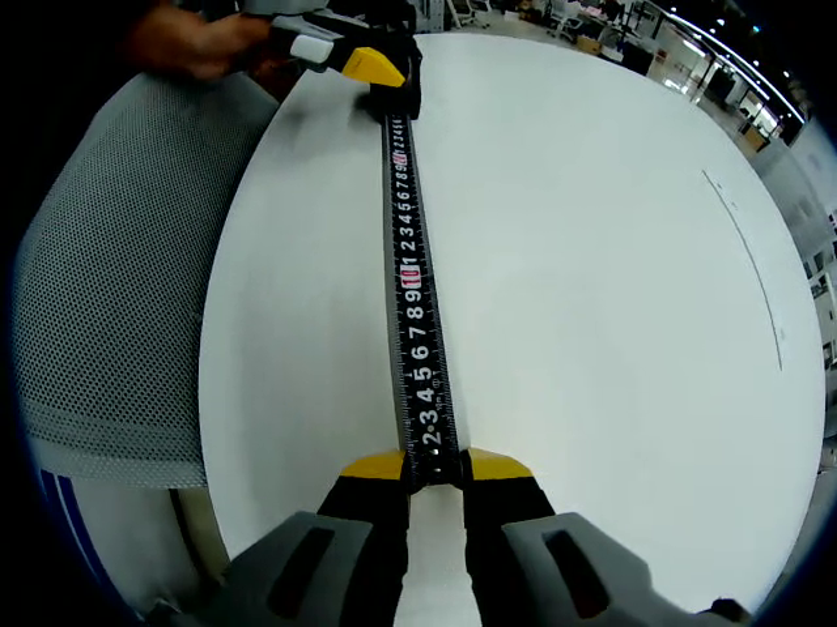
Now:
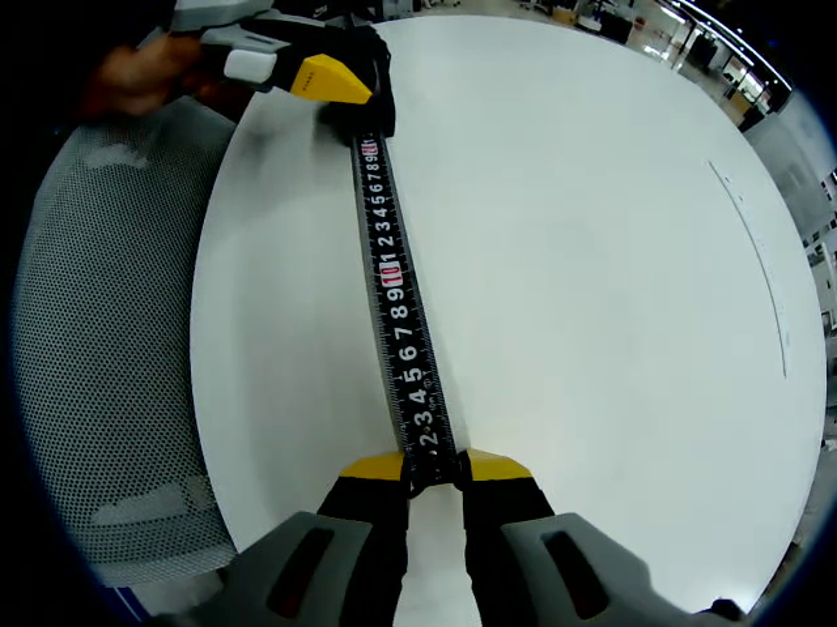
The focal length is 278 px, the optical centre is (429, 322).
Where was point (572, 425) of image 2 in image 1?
[560, 358]
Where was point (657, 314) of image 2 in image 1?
[641, 277]
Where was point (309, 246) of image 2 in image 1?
[336, 194]
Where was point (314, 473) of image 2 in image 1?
[304, 384]
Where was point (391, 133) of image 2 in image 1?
[416, 117]
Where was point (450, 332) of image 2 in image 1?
[449, 262]
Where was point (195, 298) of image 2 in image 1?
[223, 233]
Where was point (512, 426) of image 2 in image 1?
[501, 349]
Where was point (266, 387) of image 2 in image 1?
[276, 301]
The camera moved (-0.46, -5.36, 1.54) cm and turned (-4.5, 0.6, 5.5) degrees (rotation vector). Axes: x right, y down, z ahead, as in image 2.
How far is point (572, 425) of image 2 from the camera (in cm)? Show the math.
Match in image 1: (560, 358)
Lens distortion: too large to triangulate
Depth ≈ 12.8 cm
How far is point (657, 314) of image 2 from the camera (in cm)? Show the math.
Match in image 1: (641, 277)
Lens distortion: too large to triangulate
Depth ≈ 13.9 cm
